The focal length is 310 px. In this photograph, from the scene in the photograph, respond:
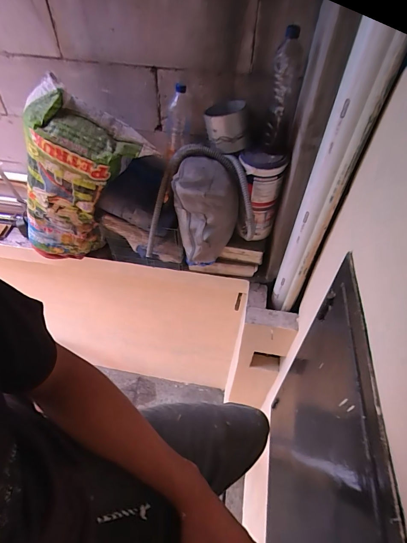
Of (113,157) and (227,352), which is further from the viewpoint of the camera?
(227,352)

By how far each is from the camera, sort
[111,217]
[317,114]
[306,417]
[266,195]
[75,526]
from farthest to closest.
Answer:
1. [306,417]
2. [111,217]
3. [266,195]
4. [317,114]
5. [75,526]

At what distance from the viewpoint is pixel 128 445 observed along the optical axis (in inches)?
15.10

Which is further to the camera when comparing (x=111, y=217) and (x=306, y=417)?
(x=306, y=417)

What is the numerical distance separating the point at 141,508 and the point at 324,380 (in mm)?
2276

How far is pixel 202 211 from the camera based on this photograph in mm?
975

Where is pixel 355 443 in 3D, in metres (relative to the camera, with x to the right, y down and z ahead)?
(1.026, 1.158, 2.099)

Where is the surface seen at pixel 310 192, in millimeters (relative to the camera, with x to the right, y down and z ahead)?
(302, -225, 882)

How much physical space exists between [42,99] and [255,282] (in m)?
0.96

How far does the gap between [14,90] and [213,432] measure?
1.27 meters

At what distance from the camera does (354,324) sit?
60.6cm

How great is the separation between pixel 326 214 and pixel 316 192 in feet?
0.23

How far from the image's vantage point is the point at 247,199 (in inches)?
39.56

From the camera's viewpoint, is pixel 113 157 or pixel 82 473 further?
pixel 113 157

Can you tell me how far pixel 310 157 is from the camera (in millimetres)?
880

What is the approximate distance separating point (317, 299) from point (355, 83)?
68.9cm

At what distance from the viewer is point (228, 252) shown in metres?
1.24

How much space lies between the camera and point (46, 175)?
94.0 cm

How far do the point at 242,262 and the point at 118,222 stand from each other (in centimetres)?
50.9

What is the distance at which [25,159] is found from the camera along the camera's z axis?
4.308ft

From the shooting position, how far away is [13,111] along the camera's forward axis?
45.47 inches

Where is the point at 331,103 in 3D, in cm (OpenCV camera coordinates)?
(31.4, -41.1, 76.1)

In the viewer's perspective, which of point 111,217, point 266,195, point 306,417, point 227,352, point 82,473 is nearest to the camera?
point 82,473
